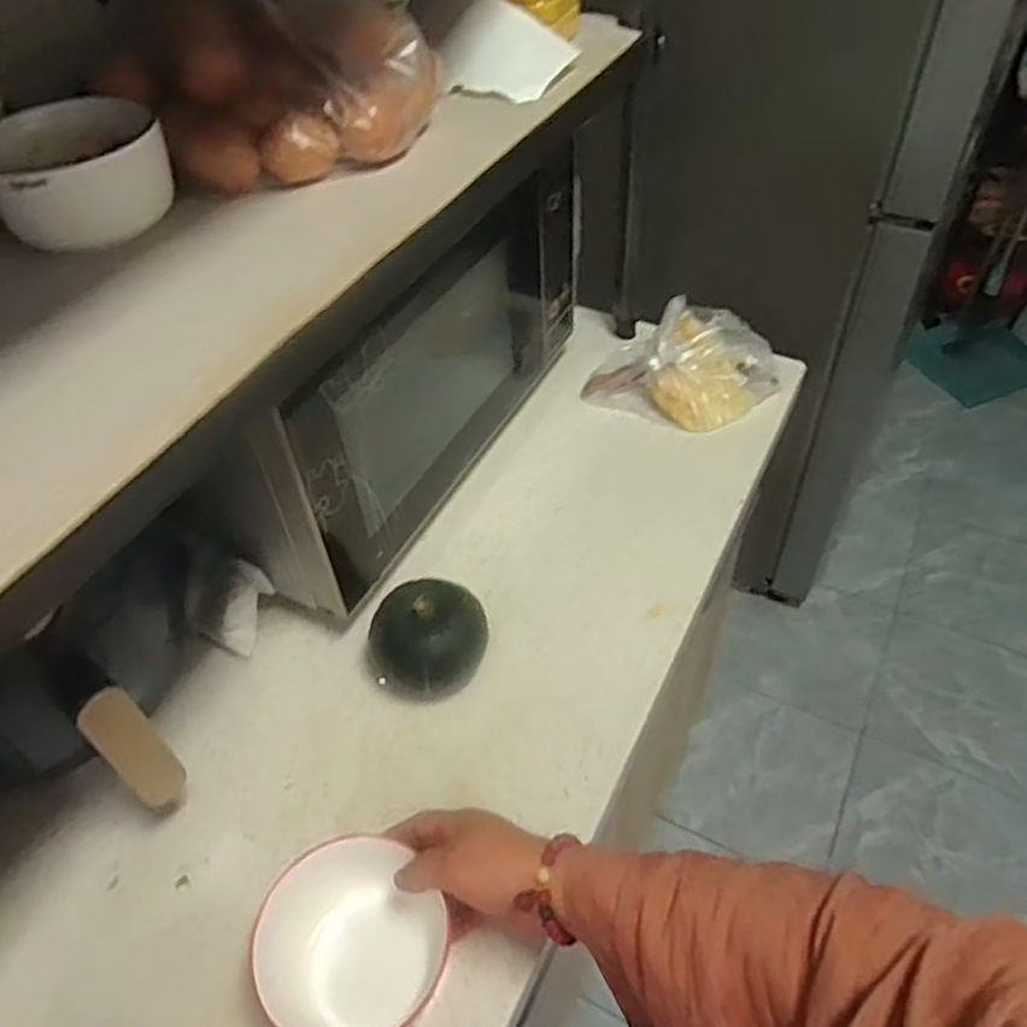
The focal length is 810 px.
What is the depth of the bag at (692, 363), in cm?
87.5
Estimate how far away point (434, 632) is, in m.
0.609
